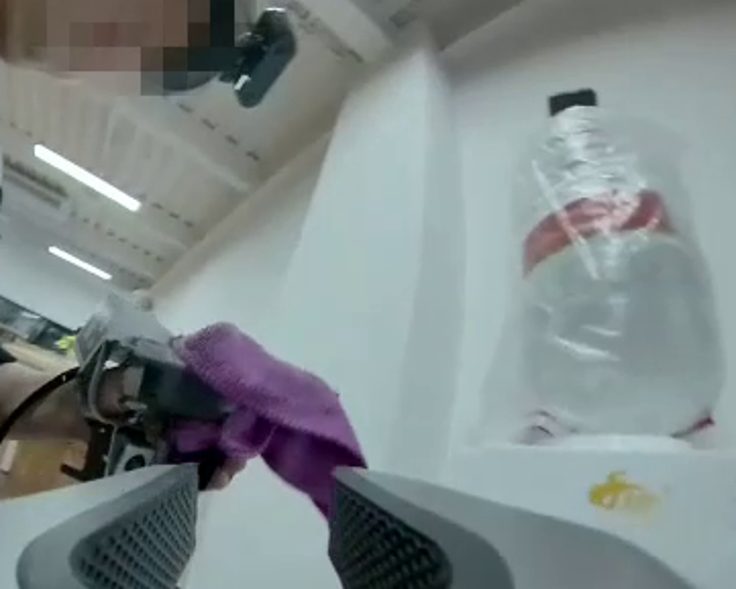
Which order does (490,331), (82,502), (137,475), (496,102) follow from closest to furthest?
(82,502) < (137,475) < (490,331) < (496,102)

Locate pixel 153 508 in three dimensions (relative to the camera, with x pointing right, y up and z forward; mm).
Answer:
(-55, -61, 59)

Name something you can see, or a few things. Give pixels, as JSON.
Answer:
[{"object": "cloth", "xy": [266, 396]}, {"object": "dispenser", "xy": [618, 296]}]

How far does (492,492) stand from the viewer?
24.7 cm

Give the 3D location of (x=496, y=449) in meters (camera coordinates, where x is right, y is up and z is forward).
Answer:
(0.123, -0.135, 0.267)

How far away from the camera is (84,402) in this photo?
15.2cm

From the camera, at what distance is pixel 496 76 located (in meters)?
1.27

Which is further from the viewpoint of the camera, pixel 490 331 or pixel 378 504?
pixel 490 331

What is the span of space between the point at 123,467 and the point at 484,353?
778 mm

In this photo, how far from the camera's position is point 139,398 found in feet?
0.53

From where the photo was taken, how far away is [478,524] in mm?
65

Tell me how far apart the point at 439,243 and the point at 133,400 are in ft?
2.54

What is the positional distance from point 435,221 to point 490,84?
36.46 inches

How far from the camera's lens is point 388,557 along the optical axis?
6.9cm

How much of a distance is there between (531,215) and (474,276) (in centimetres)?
48.2

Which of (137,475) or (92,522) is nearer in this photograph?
(92,522)

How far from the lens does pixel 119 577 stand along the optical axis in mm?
41

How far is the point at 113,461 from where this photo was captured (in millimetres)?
147
